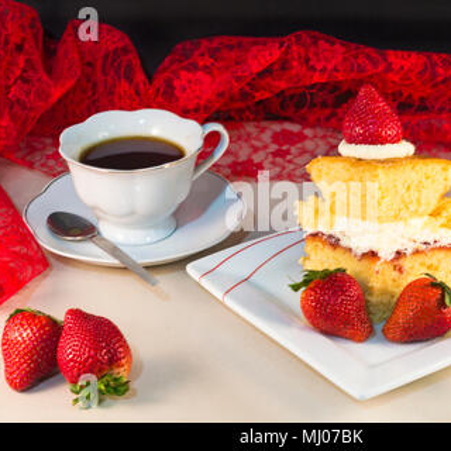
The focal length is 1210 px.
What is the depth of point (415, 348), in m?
0.705
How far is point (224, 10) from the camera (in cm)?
100.2
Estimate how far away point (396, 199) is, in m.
0.745
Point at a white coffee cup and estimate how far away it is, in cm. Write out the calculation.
Position in the image: (137, 188)
Edges: (82, 200), (224, 130)
Apparent span = sqrt((224 - 82)^2 + (200 - 130)^2) = 158 px
True span ≈ 10.5 cm
Depth = focal length * true span / apparent span = 1210 * 10.5 / 158 = 80.4 cm
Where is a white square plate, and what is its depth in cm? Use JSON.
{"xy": [379, 358], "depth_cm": 69.7}
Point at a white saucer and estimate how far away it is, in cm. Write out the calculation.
Position in the image: (188, 237)
Edges: (30, 226), (241, 220)
Apparent span = sqrt((241 - 30)^2 + (226 - 220)^2) = 211 px
True span ≈ 14.7 cm
Depth = focal length * true span / apparent span = 1210 * 14.7 / 211 = 84.3 cm
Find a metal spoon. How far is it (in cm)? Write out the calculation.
Position in the image: (90, 233)
Edges: (50, 214), (157, 279)
Apparent span = sqrt((157 - 50)^2 + (279 - 214)^2) = 125 px
True span ≈ 8.4 cm
Depth = focal length * true span / apparent span = 1210 * 8.4 / 125 = 81.3 cm
